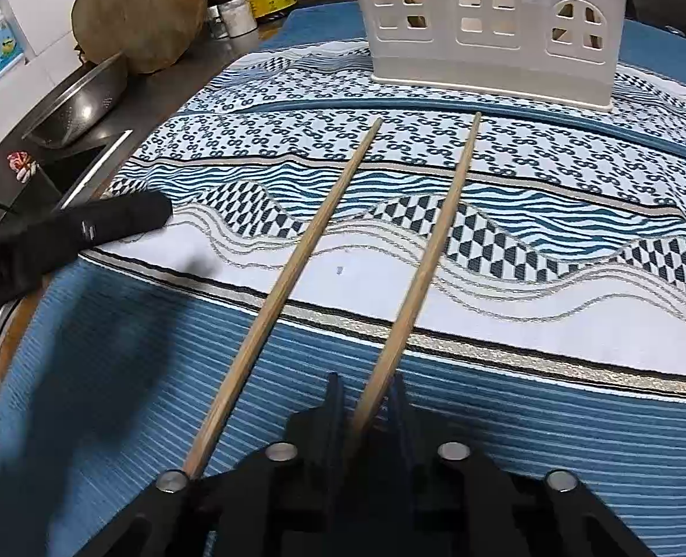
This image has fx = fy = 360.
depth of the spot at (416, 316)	14.1 centimeters
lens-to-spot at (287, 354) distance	14.6 centimeters
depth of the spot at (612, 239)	13.6 centimeters
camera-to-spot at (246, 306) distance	16.5 centimeters
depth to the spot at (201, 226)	20.7 centimeters
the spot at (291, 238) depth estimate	18.3 centimeters
